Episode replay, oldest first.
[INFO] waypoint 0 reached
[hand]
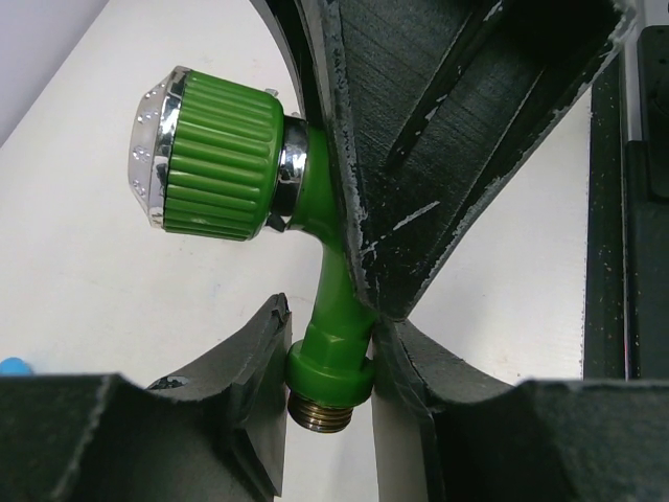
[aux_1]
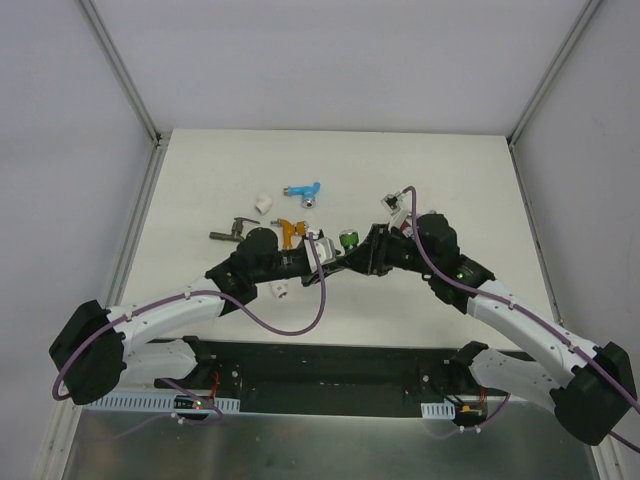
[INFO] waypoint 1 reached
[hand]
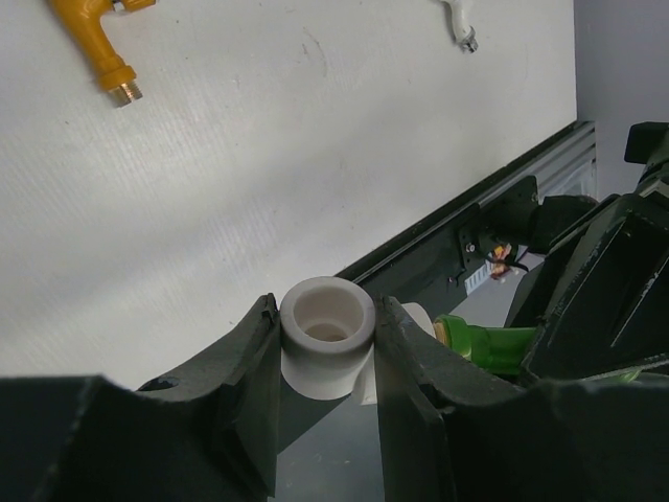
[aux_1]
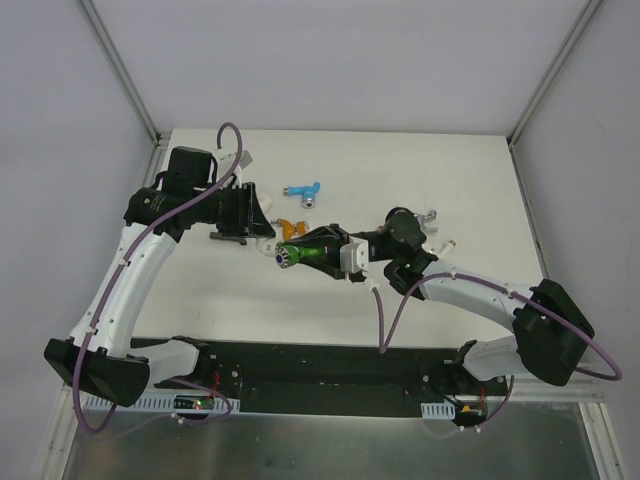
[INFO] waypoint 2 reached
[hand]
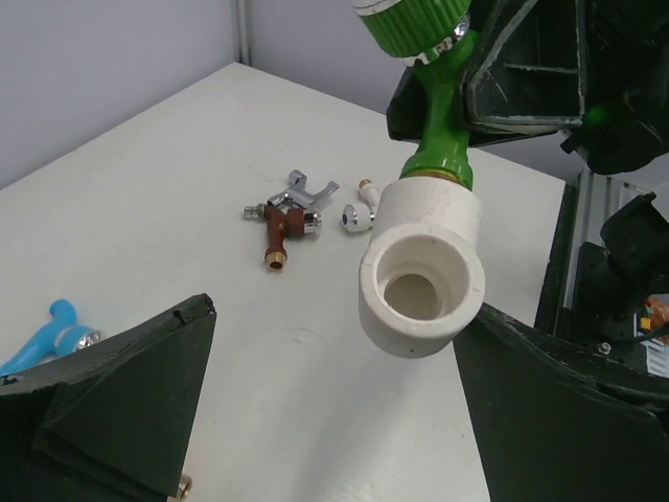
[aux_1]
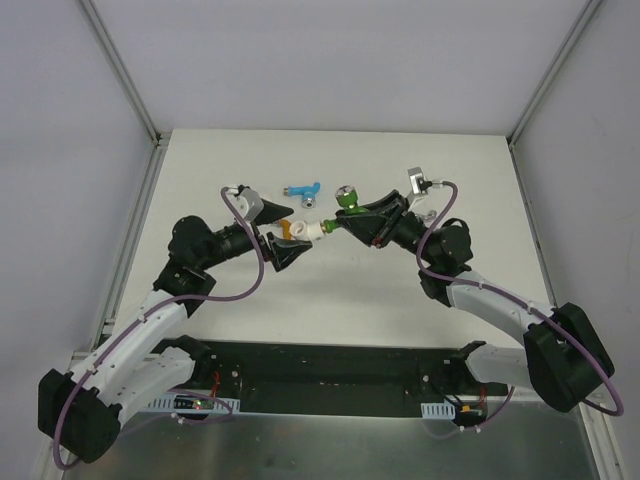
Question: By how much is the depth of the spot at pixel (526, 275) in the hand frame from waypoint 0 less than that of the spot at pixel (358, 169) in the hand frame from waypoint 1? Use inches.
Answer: 5.5 inches.

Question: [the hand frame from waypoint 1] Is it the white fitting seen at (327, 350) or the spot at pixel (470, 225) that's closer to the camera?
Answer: The white fitting seen at (327, 350).

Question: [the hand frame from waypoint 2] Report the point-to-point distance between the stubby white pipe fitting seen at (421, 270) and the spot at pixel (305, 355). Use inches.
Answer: 13.0 inches.

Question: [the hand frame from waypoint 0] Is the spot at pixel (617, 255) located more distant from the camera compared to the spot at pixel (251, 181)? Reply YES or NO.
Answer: YES.

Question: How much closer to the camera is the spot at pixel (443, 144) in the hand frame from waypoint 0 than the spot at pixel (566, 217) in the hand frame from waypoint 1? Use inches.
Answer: 16.5 inches.

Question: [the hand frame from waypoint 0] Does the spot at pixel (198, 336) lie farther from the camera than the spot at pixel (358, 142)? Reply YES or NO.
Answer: YES.

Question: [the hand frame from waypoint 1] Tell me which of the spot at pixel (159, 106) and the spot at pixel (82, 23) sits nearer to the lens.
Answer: The spot at pixel (82, 23).

